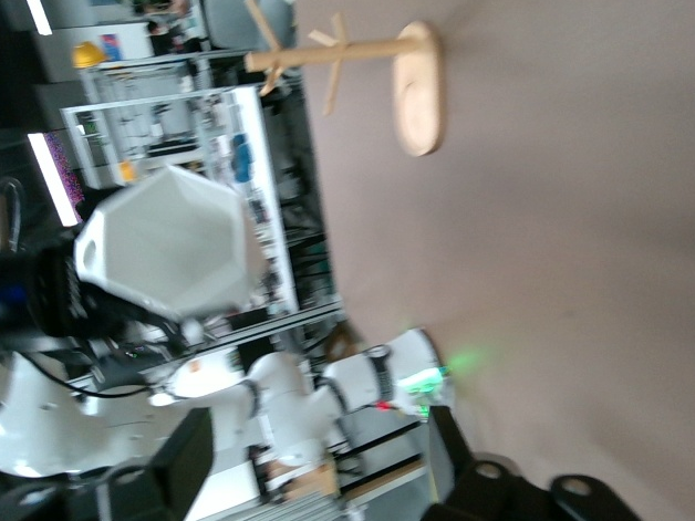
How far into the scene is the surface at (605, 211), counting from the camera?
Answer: About 0.476 m
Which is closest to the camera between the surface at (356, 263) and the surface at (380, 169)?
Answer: The surface at (380, 169)
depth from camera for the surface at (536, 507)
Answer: About 0.099 m
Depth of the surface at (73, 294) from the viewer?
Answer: About 0.328 m
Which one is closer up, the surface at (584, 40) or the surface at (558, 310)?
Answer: The surface at (584, 40)
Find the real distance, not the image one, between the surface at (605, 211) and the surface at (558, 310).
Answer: About 0.164 m
